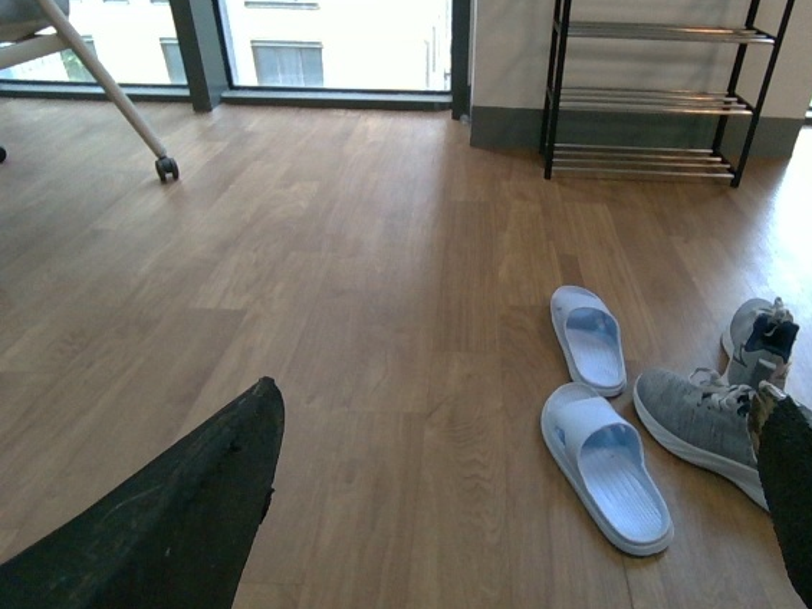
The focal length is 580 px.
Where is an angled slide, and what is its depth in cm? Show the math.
Pixel: (595, 445)
Opposite edges: (559, 388), (662, 549)
Apparent size = √((662 - 559)² + (549 - 388)²) = 191 px
Physical size ≈ 22.2 cm
Distance = focal length × physical size / apparent size = 580 × 22.2 / 191 = 67.4 cm
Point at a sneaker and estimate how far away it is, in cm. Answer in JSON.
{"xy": [697, 420], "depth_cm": 70.4}
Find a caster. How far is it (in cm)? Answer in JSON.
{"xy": [167, 165], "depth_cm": 145.3}
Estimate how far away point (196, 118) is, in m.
1.898
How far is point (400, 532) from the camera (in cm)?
62.7
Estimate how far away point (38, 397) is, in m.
0.787
